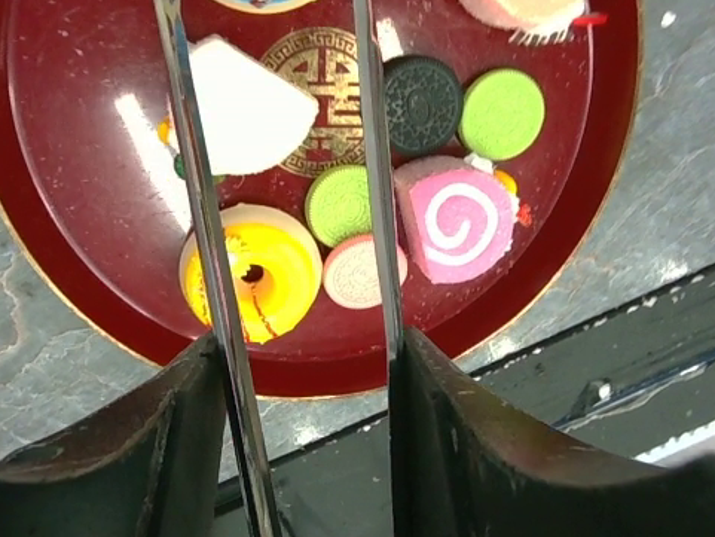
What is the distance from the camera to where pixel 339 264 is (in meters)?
0.295

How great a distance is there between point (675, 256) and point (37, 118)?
35.6 centimetres

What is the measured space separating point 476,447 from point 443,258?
0.209 meters

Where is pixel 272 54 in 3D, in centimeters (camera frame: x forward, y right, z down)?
(26.5, -3.9, -9.8)

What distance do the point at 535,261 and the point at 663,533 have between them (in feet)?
0.954

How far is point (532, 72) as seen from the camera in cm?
29.3

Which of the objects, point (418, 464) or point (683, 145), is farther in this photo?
point (683, 145)

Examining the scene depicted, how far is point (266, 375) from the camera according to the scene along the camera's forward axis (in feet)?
1.034

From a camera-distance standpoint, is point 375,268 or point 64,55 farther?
point 375,268

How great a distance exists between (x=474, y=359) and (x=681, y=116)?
17.6cm

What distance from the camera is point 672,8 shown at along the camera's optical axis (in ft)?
0.987

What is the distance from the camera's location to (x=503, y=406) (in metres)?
0.097

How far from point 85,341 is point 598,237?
29.2 cm

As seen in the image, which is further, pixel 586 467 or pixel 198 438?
pixel 198 438

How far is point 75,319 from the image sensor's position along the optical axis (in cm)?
29.6

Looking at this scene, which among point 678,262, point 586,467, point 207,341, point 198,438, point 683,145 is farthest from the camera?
point 678,262

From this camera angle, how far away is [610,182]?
29.9 centimetres

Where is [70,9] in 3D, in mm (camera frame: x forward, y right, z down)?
(241, -124, -112)

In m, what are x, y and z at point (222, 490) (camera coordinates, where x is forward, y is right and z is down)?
(0.354, -0.084, 0.137)

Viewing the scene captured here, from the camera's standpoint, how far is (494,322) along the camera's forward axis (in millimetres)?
322

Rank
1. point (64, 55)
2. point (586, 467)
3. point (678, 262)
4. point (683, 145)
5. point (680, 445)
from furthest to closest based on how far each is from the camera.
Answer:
point (680, 445), point (678, 262), point (683, 145), point (64, 55), point (586, 467)

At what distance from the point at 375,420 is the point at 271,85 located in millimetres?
214

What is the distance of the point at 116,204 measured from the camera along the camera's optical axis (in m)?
0.276
